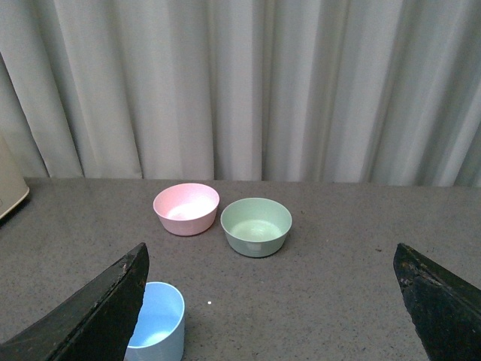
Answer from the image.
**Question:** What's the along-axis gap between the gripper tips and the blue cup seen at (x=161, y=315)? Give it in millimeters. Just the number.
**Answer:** 158

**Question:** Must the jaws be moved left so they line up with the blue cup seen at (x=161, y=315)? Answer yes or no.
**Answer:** yes

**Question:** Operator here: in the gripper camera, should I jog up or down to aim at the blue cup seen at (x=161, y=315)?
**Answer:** down

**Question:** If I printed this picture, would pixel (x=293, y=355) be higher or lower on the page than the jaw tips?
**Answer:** lower

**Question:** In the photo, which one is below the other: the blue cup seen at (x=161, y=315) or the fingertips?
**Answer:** the blue cup seen at (x=161, y=315)

